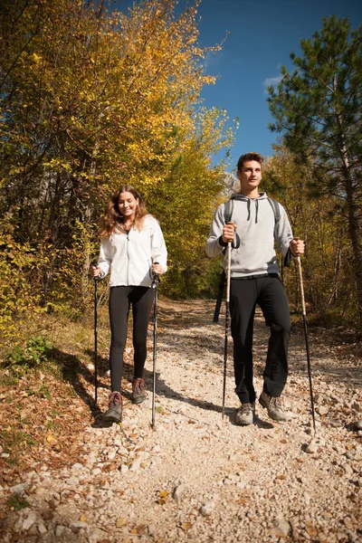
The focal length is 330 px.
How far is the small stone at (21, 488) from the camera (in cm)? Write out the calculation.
Edges: (10, 491), (29, 486)
Actual size ≈ 14.8 cm
Size in the image = √((29 − 10)² + (491 − 486)²) = 20 px
Distance = focal length × actual size ÷ size in the image = 330 × 14.8 ÷ 20 = 244.2 cm
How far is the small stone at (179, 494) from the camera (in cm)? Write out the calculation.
Edges: (183, 484), (176, 502)
Actual size ≈ 15.1 cm
Size in the image = √((183 − 176)² + (502 − 484)²) = 19 px
Distance = focal length × actual size ÷ size in the image = 330 × 15.1 ÷ 19 = 262.3 cm
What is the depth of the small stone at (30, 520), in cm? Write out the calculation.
Edges: (34, 513), (22, 530)
Actual size ≈ 14.1 cm
Size in the image = √((34 − 22)² + (530 − 513)²) = 21 px
Distance = focal length × actual size ÷ size in the image = 330 × 14.1 ÷ 21 = 221.6 cm
